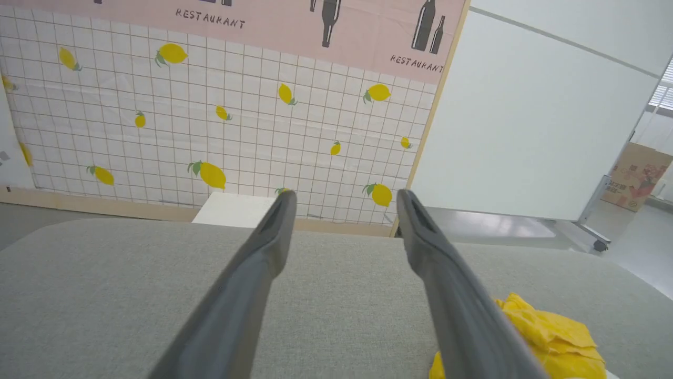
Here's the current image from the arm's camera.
[request] From where this photo was taken, how far away is pixel (231,146)? (in cm)
[reply] 81.2
[request] Compute the depth of pixel (267,273) in camera coordinates. (in cm)
[reply] 7.7
[request] Depth to pixel (355,278), please. (in cm)
[reply] 33.0
[request] In this picture, how far from the camera is pixel (136,331)? (in cm)
[reply] 21.8
[request] How much is the distance from pixel (551,213) to pixel (136,331)? (in cm)
[reply] 177.3
[request] Pixel (267,273) to pixel (231,146), how far? (in cm)
[reply] 80.9
[request] Work out how far pixel (551,213) is from the camera's viewpoint. (in cm)
[reply] 136.3
